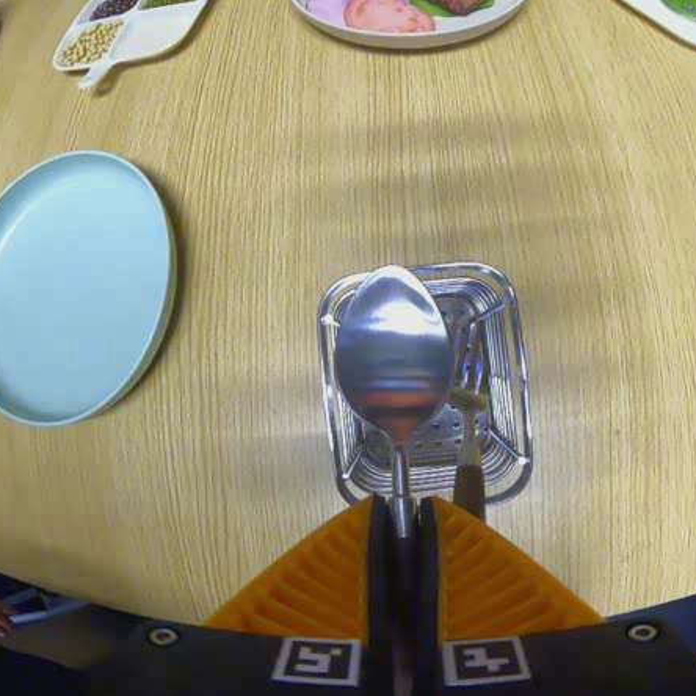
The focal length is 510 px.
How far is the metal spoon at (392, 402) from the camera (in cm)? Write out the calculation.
Physical size ≈ 2.8 cm
Edge pixels: (359, 415), (449, 382)
Apparent size = √((449 - 359)² + (415 - 382)²) = 96 px
Depth = focal length · physical size / apparent size = 510 · 2.8 / 96 = 14.9 cm
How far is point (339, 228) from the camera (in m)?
0.31
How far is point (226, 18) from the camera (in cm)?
37.2
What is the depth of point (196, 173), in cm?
33.0
